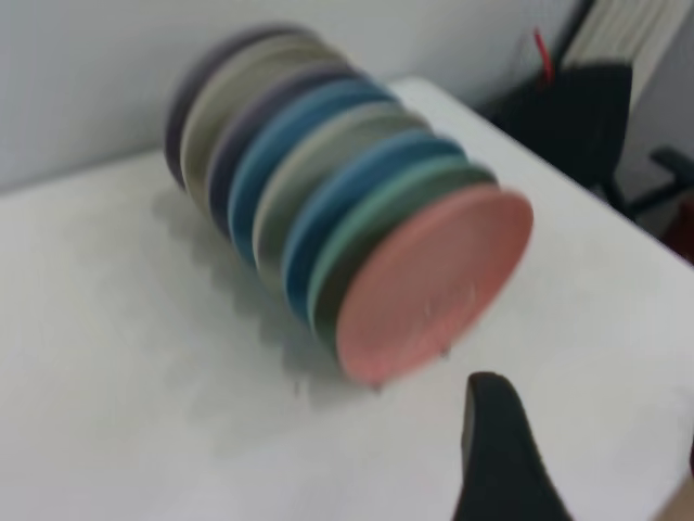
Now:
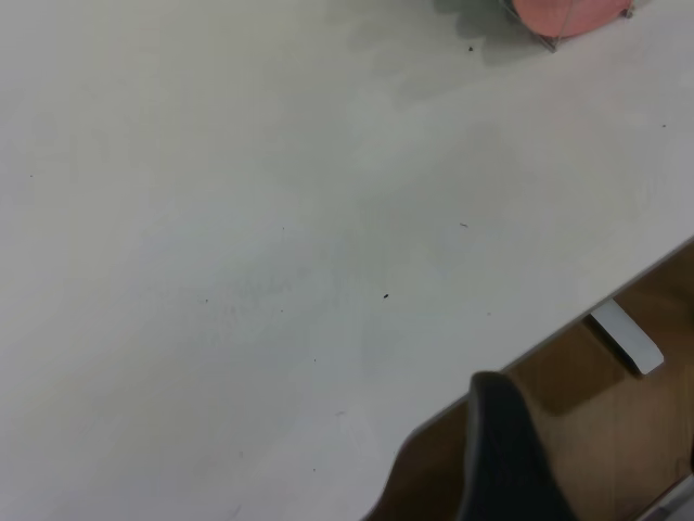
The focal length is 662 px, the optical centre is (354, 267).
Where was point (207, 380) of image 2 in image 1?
out of view
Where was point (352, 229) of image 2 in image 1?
out of view
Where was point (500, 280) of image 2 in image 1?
out of view
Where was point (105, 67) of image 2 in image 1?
out of view
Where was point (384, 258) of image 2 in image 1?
out of view
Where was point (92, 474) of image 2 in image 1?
out of view
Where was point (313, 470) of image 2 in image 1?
out of view
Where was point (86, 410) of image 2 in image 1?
out of view
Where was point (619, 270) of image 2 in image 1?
out of view
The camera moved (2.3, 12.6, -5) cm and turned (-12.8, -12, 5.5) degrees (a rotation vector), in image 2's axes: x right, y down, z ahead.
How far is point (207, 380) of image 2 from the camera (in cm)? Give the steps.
Same point in image 1: out of view, so can't triangulate
Depth ~ 40.7 cm
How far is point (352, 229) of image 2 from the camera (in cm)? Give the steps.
Same point in image 1: out of view, so can't triangulate
Depth ~ 44.3 cm
